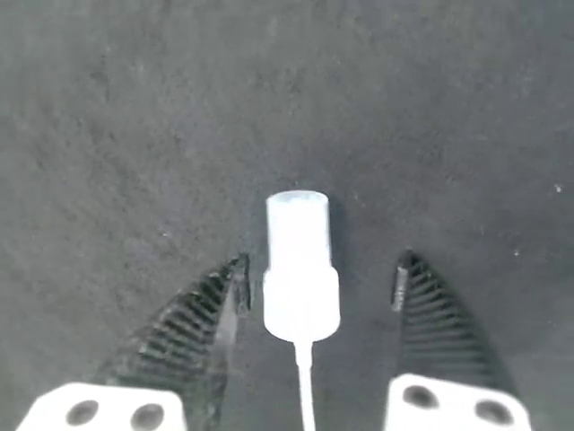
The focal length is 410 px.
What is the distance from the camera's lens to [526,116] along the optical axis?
119 millimetres

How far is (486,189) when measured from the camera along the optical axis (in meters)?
0.127

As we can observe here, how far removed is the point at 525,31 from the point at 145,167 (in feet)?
0.366

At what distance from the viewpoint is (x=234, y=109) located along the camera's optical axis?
116 millimetres

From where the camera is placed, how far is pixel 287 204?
0.114 metres

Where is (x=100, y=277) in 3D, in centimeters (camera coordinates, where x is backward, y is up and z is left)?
(-13.2, -2.2, 5.9)

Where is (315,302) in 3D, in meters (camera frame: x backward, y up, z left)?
(-0.114, -0.026, -0.009)

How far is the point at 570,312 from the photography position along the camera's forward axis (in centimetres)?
14.5

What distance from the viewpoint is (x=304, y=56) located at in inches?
4.36

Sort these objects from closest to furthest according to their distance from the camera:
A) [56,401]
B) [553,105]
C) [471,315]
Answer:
[56,401], [471,315], [553,105]

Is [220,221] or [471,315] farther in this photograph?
[220,221]

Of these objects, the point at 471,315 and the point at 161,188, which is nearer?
the point at 471,315

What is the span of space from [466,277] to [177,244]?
9.7cm

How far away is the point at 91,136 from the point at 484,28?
11.1 centimetres

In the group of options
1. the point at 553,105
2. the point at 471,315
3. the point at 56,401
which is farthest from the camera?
the point at 553,105

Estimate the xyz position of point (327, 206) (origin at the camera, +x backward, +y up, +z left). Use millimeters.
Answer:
(-123, 1, -14)

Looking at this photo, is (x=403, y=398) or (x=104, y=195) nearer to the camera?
(x=403, y=398)

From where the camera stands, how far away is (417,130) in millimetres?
120

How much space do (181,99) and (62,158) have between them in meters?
0.038

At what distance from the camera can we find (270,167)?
0.122 m

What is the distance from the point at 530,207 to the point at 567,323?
5.1 centimetres

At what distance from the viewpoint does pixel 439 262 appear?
0.448 ft

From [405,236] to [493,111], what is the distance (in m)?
0.045
